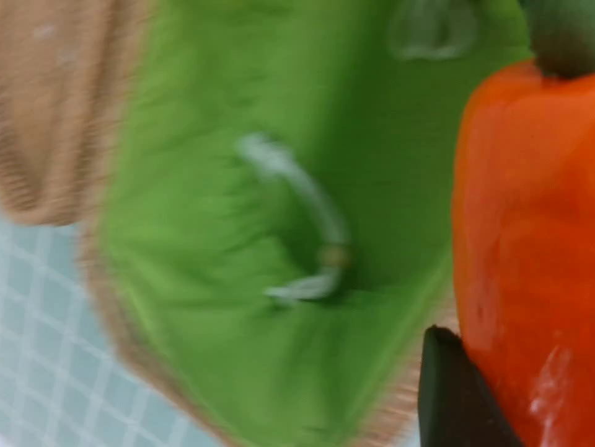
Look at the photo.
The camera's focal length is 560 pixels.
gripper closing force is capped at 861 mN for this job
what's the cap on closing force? 861 mN
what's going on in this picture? a shiny orange object is up close on the right, with blurry green fabric edged in tan and a pale grid-patterned surface behind it.
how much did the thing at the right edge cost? can't tell from the photo
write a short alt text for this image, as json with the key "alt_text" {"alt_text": "close-up of a shiny orange object above a blurry green fabric surface with tan edging"}
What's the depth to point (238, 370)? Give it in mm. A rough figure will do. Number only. 284
